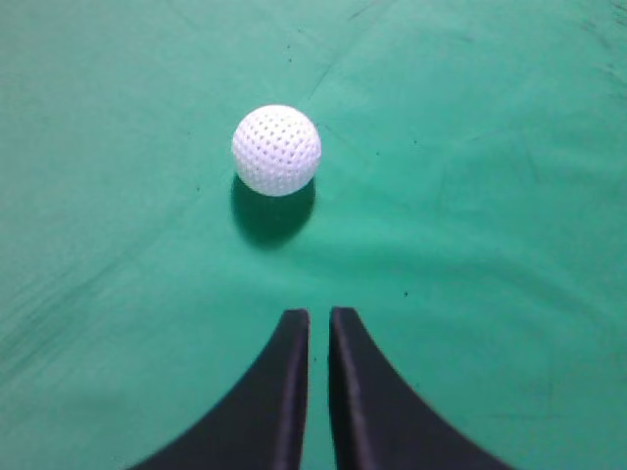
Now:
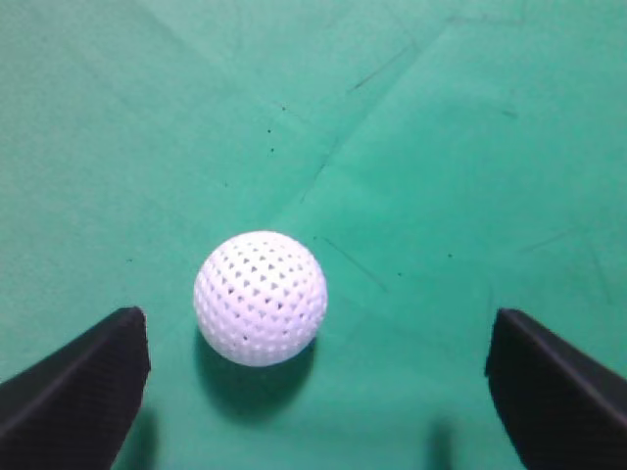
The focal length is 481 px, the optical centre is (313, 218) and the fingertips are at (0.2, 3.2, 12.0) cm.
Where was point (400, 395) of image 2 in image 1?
[371, 235]
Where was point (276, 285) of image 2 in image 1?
[285, 135]
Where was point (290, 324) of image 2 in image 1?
[293, 158]
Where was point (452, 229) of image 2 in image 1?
[418, 123]
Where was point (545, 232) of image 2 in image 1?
[487, 128]
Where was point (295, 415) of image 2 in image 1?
[297, 245]
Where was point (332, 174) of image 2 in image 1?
[333, 79]
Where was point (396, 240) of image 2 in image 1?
[376, 129]
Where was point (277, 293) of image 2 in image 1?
[286, 140]
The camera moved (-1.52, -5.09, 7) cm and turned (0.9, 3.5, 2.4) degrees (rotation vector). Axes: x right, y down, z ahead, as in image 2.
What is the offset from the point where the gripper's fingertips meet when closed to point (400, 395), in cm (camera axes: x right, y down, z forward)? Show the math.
Same point in image 1: (371, 235)
Lens distortion: small
Corrected for the turn = (371, 235) rotated by (-0.9, -3.5, -2.4) degrees = (342, 241)
Disparity in y = 241 - 395 = -154 px
Pixels from centre = 241 - 218 = 23 px
Depth = (focal length * move down - pixels from centre * move ahead) / disparity = (481 * (-5.09) - 23 * 7) / (-154) = (-2448.29 - 161) / (-154) = -2609.29 / (-154) = 16.9 cm
Right of the camera = (x - centre x) * depth / focal length = (400 - 313) * 16.9 / 481 = 3.1 cm
Down from the camera = (y - centre y) * depth / focal length = (395 - 218) * 16.9 / 481 = 6.2 cm
From the fingertips = (right, down, depth) - fingertips = (3.1, 6.2, 16.9) - (0.2, 3.2, 12.0) = (2.9, 3.0, 4.9) cm
Is that point where the fingertips would close? no
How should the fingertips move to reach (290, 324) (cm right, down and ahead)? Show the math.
Same point in image 1: (293, 158)
Lens distortion: small
Corrected for the turn = (293, 158) rotated by (-0.9, -3.5, -2.4) degrees = (261, 167)
Disparity in y = 167 - 324 = -157 px
Pixels from centre = 167 - 218 = -51 px
Depth = (focal length * move down - pixels from centre * move ahead) / disparity = (481 * (-5.09) - (-51) * 7) / (-157) = (-2448.29 - (-357)) / (-157) = -2091.29 / (-157) = 13.3 cm
Right of the camera = (x - centre x) * depth / focal length = (290 - 313) * 13.3 / 481 = -0.6 cm
Down from the camera = (y - centre y) * depth / focal length = (324 - 218) * 13.3 / 481 = 2.9 cm
From the fingertips = (right, down, depth) - fingertips = (-0.6, 2.9, 13.3) - (0.2, 3.2, 12.0) = (-0.8, -0.3, 1.3) cm
Is that point where the fingertips would close? maybe
